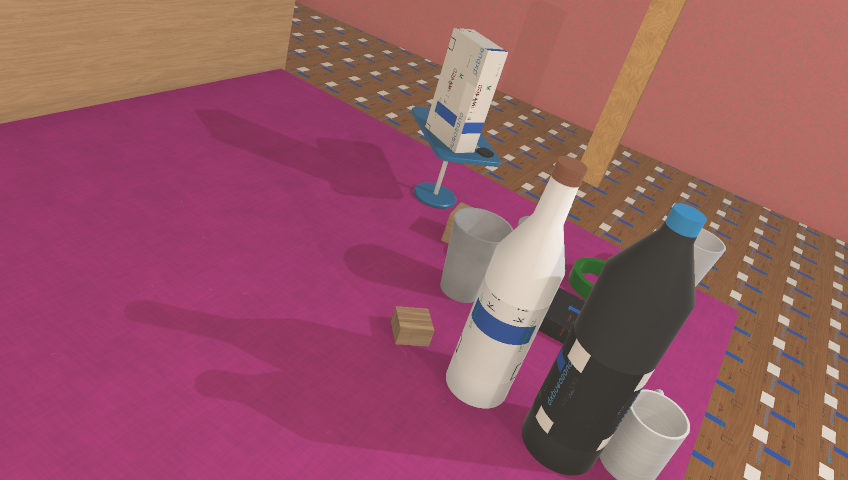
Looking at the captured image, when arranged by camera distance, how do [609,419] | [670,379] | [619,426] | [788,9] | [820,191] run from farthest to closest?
[820,191], [788,9], [670,379], [619,426], [609,419]

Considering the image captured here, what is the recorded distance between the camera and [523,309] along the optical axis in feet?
2.17

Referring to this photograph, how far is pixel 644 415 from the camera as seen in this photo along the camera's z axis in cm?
73.4

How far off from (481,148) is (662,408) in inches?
19.08

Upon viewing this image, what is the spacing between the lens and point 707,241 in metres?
1.05

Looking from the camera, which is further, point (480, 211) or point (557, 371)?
point (480, 211)

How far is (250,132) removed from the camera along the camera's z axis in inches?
44.96

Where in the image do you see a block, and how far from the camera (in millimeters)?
(412, 326), 786 millimeters

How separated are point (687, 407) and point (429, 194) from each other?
20.51 inches

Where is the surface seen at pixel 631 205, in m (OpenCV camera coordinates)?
(0.934, -0.155, 2.917)

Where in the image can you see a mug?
(642,444)

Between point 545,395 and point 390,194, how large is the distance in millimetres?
510

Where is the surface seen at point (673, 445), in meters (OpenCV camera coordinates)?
(0.258, 0.212, 0.670)

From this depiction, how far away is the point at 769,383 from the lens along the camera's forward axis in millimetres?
2064

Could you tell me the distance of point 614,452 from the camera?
0.70m

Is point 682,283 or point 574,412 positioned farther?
point 574,412

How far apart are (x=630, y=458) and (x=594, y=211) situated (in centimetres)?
216.5

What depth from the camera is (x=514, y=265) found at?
645 millimetres

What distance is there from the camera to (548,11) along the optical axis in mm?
3456
